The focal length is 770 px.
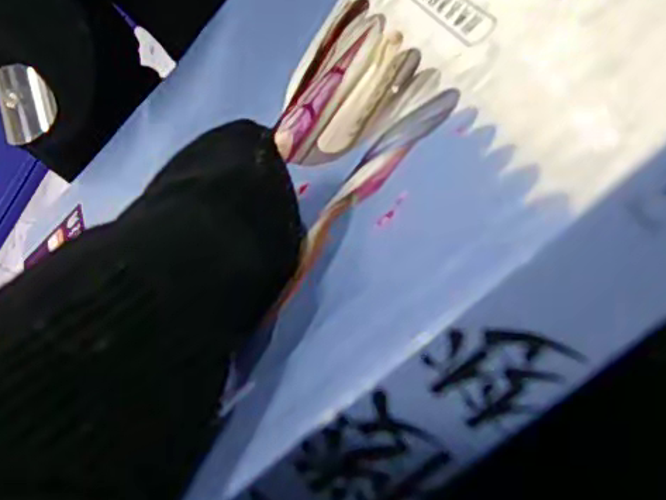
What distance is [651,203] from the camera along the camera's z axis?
6.2 centimetres

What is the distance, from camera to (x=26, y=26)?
0.509ft

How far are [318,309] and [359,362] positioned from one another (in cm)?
1.3

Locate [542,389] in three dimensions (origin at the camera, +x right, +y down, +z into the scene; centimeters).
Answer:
(1.8, 1.2, 6.7)

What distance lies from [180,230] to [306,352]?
1.8 centimetres

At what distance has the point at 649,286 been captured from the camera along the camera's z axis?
6.4 cm

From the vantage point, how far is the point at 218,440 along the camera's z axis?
0.079m

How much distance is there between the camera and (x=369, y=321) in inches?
2.93

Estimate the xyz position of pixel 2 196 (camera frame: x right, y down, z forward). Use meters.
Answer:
(-0.160, -0.026, 0.367)

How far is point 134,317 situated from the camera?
73 millimetres

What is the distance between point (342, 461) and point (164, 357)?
0.020 meters

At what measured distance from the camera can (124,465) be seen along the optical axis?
6.7 centimetres

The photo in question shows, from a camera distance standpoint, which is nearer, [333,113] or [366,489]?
[366,489]

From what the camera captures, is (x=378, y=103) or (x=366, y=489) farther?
(x=378, y=103)

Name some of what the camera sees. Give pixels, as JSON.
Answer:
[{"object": "book", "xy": [568, 51]}]

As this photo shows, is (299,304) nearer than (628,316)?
No

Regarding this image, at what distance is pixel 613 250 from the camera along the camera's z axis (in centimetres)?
6.3
